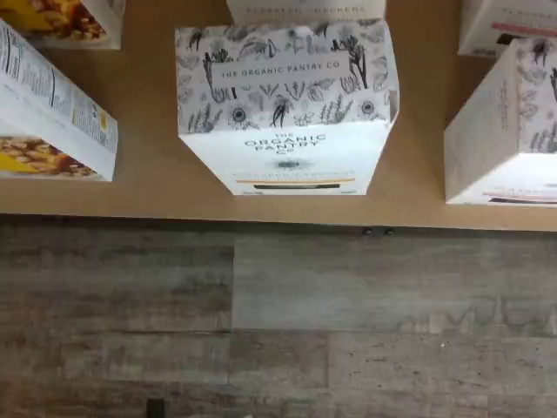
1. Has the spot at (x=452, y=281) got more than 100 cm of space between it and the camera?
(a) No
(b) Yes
a
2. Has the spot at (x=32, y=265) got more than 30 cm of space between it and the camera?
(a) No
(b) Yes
b
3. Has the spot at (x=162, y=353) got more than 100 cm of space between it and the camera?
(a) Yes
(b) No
b
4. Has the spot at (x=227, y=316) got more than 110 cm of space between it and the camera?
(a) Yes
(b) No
b
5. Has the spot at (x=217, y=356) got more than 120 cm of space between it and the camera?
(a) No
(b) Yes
a
